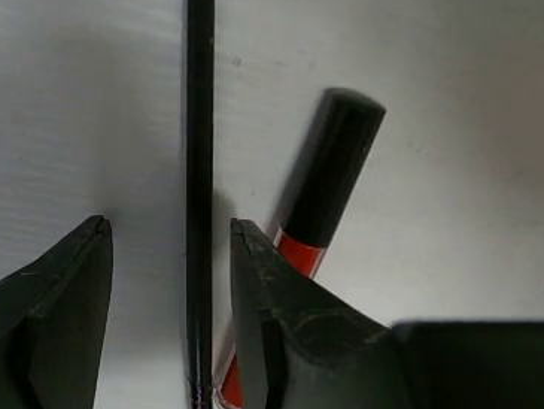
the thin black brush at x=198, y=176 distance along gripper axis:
0.9 cm
